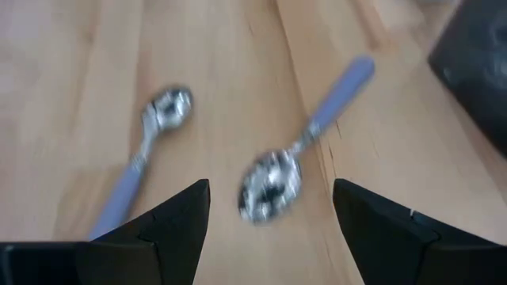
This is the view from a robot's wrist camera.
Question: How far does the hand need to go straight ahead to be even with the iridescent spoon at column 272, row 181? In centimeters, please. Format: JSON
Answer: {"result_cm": 5.5}

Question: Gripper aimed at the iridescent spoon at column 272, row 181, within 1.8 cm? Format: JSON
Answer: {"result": false}

